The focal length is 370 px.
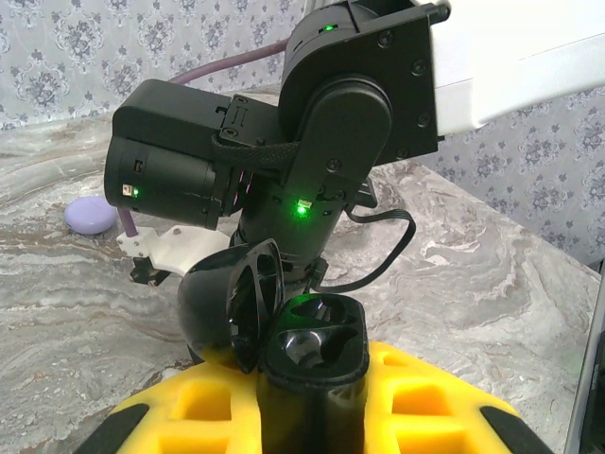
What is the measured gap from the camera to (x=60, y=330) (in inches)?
12.22

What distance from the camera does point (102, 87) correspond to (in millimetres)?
572

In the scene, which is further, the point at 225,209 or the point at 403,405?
the point at 225,209

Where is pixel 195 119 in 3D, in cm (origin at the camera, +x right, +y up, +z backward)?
(-5.4, 5.2, -17.7)

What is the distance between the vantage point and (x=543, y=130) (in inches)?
25.02

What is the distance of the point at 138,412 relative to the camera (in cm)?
6.0

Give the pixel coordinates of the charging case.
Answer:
(312, 363)

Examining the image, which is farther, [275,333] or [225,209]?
[225,209]

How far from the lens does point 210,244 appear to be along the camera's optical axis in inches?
11.17

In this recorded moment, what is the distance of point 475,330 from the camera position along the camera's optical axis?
0.43m

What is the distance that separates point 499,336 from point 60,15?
0.68m

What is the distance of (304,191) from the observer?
176 mm

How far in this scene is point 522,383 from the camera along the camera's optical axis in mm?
391

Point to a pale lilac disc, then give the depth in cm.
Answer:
(91, 214), 38.9 cm

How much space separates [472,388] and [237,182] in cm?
15.4

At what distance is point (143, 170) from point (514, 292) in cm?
49.6

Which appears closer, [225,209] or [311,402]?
[311,402]

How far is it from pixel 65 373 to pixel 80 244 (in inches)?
5.54

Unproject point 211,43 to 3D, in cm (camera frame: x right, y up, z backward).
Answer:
(-17.6, 33.8, -67.6)
